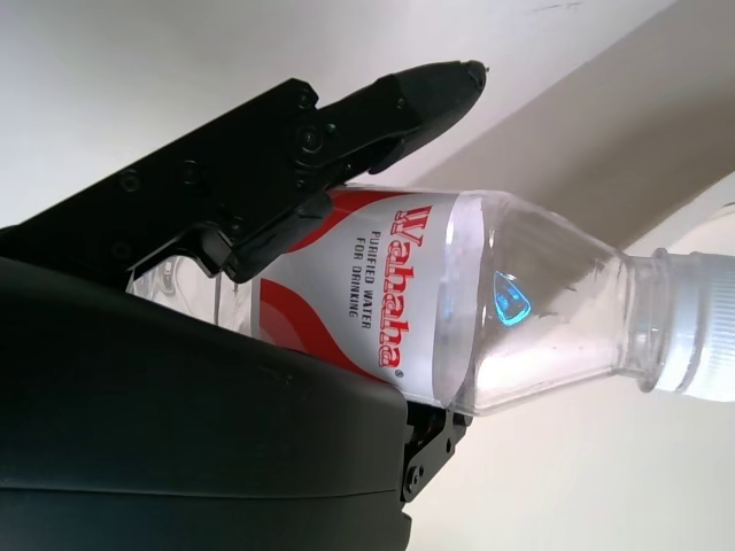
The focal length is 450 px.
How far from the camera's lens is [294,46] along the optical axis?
26.3cm

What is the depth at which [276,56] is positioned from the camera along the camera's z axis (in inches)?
10.22

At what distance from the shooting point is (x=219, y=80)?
0.246 metres

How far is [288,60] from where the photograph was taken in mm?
267

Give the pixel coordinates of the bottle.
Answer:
(482,303)
